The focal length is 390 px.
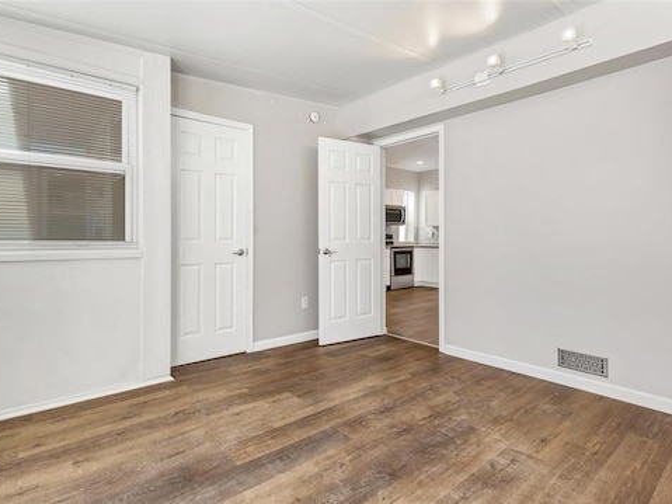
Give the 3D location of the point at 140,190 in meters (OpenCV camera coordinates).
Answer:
(-1.44, -0.45, 2.78)

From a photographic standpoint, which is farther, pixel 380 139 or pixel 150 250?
pixel 380 139

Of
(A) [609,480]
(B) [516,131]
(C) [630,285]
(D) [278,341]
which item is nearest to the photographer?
(A) [609,480]

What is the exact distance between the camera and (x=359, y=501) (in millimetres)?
1586

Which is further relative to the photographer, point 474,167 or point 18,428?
point 474,167

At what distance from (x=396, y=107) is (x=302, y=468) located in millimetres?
3134

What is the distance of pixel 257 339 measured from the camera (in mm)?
3725

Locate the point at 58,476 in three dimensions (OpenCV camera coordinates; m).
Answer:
(-1.27, 1.02, 1.71)

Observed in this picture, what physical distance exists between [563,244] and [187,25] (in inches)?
120

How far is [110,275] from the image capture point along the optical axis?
105 inches

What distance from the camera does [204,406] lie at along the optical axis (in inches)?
97.0

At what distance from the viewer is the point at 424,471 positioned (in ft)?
5.97

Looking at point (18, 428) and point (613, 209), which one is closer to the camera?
point (18, 428)

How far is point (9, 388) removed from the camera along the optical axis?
2.30 meters

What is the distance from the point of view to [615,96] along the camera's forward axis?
2.66m

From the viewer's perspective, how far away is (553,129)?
2.95 meters

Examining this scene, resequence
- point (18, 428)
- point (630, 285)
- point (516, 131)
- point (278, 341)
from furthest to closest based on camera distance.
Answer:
1. point (278, 341)
2. point (516, 131)
3. point (630, 285)
4. point (18, 428)

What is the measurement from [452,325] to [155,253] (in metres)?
2.62

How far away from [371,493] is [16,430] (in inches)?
80.2

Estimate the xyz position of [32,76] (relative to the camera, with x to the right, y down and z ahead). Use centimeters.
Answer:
(-195, -113, 240)

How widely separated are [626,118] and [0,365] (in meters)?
4.24

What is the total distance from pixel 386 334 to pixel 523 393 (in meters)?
1.78

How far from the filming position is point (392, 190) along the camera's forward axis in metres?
8.03
